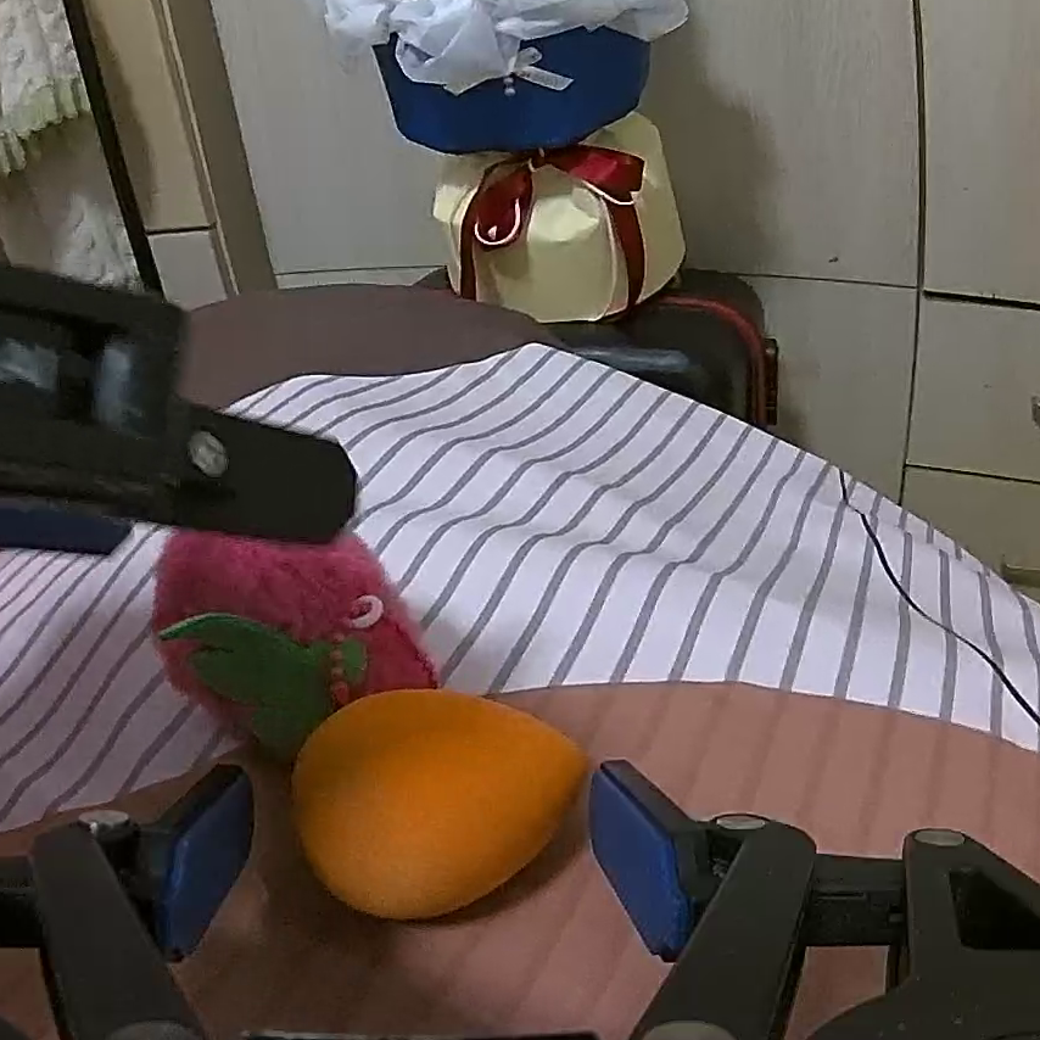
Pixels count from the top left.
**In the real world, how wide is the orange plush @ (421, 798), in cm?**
4.4 cm.

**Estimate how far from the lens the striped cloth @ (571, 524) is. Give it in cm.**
26.0 cm.

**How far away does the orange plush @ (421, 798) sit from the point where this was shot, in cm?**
14.4 cm.

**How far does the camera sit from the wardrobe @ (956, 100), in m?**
0.597 m.

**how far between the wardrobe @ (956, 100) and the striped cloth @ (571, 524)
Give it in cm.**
66.8 cm.

